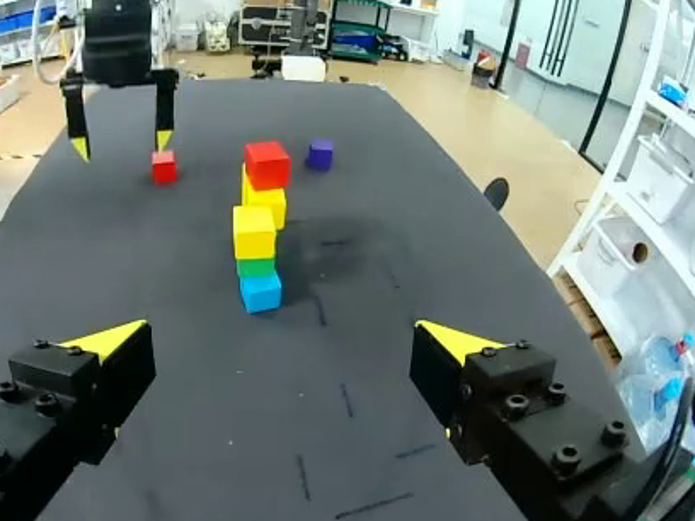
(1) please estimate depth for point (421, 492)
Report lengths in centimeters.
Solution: 22.6
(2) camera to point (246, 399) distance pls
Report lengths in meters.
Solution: 0.254
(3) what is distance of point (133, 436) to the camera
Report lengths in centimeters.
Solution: 20.6
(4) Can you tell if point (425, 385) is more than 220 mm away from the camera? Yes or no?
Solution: No.
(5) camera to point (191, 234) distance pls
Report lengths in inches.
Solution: 14.2
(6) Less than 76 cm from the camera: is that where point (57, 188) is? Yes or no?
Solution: Yes.
